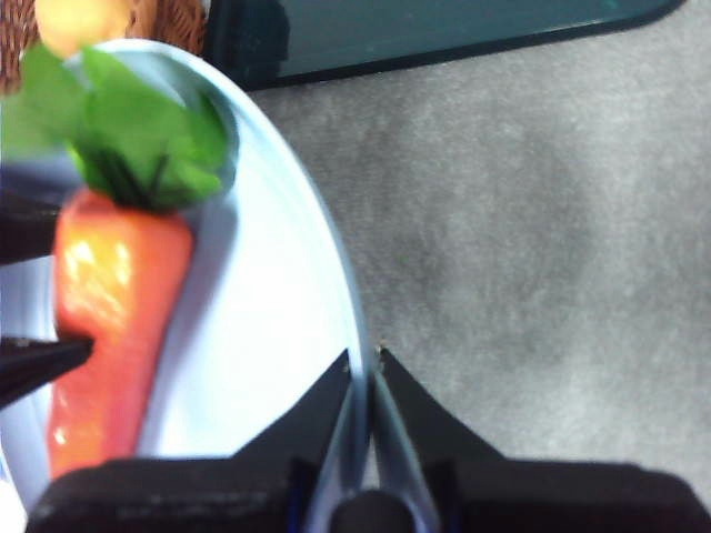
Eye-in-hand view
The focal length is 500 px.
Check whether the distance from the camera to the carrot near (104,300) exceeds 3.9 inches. Yes.
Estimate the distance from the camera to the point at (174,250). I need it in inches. 6.6 inches.
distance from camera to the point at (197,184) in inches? 6.1 inches.
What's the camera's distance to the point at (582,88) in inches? 7.9 inches.
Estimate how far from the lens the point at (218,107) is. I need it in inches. 6.1 inches.
